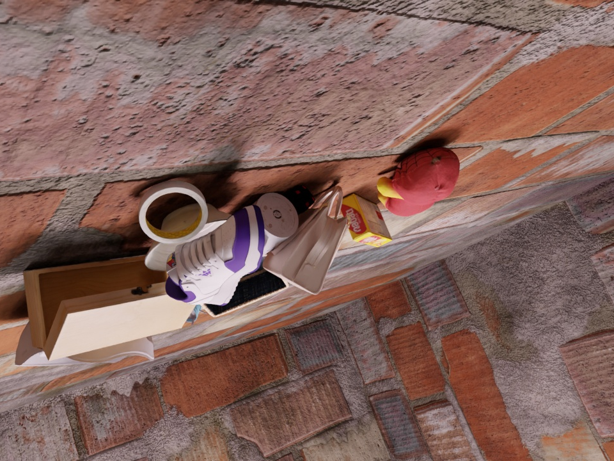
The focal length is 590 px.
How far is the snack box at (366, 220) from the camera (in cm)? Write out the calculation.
Edges: (353, 193), (375, 246)
Actual span ≈ 12.4 cm
Apparent span = √((375 − 353)² + (246 − 193)²) = 57 px
Distance from the camera = focal length × actual span ÷ apparent span = 590 × 12.4 ÷ 57 = 128.4 cm
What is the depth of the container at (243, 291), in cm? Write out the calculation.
Edges: (206, 312), (278, 276)
Actual span ≈ 17.1 cm
Apparent span = √((278 − 206)² + (312 − 276)²) = 80 px
Distance from the camera = focal length × actual span ÷ apparent span = 590 × 17.1 ÷ 80 = 126.1 cm
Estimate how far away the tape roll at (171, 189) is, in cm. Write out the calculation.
Edges: (138, 213), (208, 213)
Actual span ≈ 9.5 cm
Apparent span = 208 − 138 = 70 px
Distance from the camera = focal length × actual span ÷ apparent span = 590 × 9.5 ÷ 70 = 80.1 cm
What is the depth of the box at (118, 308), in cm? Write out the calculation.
Edges: (25, 330), (193, 307)
Actual span ≈ 27.9 cm
Apparent span = √((193 − 25)² + (330 − 307)²) = 170 px
Distance from the camera = focal length × actual span ÷ apparent span = 590 × 27.9 ÷ 170 = 96.8 cm
